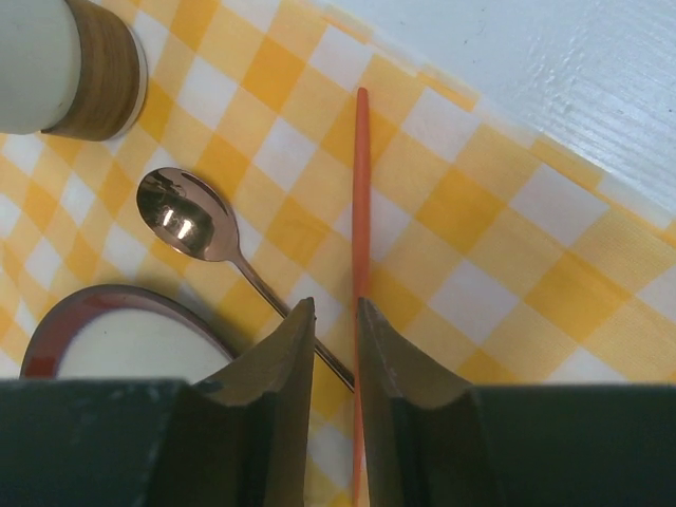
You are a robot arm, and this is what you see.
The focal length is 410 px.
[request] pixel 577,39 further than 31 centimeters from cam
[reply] no
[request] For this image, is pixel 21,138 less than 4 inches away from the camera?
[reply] no
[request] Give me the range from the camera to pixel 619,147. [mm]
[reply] 140 millimeters, roughly.
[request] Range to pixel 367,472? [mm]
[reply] The camera is 81 millimeters from pixel 367,472.
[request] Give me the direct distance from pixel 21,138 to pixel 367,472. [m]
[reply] About 0.287 meters, straight-line.
